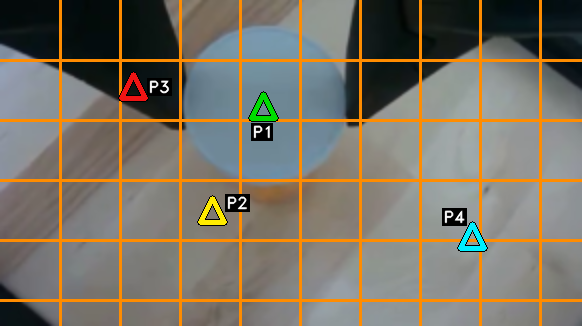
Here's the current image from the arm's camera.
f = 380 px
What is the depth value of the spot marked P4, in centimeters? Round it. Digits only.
16
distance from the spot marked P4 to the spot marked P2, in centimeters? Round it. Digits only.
11
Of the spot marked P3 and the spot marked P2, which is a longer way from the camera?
spot marked P2
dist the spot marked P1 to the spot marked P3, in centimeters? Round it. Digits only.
4
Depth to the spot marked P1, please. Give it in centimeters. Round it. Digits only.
11
